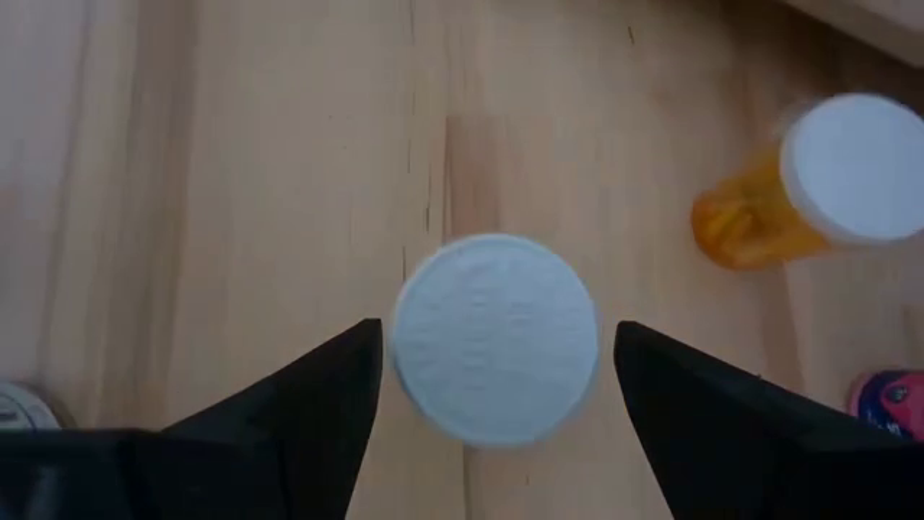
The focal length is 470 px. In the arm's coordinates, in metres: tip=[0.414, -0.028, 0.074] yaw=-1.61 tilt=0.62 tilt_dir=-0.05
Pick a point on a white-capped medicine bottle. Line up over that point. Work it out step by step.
White-capped medicine bottle: at (494, 340)
Going straight down, the gripper lands at: (508, 346)
Gap right in the picture ≈ -0.004 m
Gap up in the picture ≈ 0.000 m
Picture right, in the arm's axes = (cos(yaw), sin(yaw)) = (cos(-1.61), sin(-1.61)) = (-0.039, -0.999)
Picture up, in the arm's axes = (-sin(yaw), cos(yaw)) = (0.999, -0.039)
Move = gap right × picture right + gap up × picture up = -0.004 × (-0.039, -0.999) + 0.000 × (0.999, -0.039) = (0.000, 0.004) m
Goal = tip + move = (0.414, -0.028) + (0.000, 0.004) = (0.414, -0.024) m
Distance to move = √(0.000² + 0.004²) = 0.004 m
Lined up before the move (within 0.02 m)? 0.004 < 0.02, so yes
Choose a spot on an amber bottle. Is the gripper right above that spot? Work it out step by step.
Amber bottle: at (809, 179)
Going straight down, the gripper lands at: (508, 346)
Gap right in the picture ≈ 0.091 m
Gap up in the picture ≈ 0.049 m
Picture right, in the arm's axes = (cos(yaw), sin(yaw)) = (cos(-1.61), sin(-1.61)) = (-0.039, -0.999)
Picture up, in the arm's axes = (-sin(yaw), cos(yaw)) = (0.999, -0.039)
Move = gap right × picture right + gap up × picture up = 0.091 × (-0.039, -0.999) + 0.049 × (0.999, -0.039) = (0.045, -0.093) m
Goal = tip + move = (0.414, -0.028) + (0.045, -0.093) = (0.459, -0.121) m
Distance to move = √(0.045² + (-0.093)²) = 0.103 m
Lined up (within 0.02 m)? 0.103 ≥ 0.02, so no
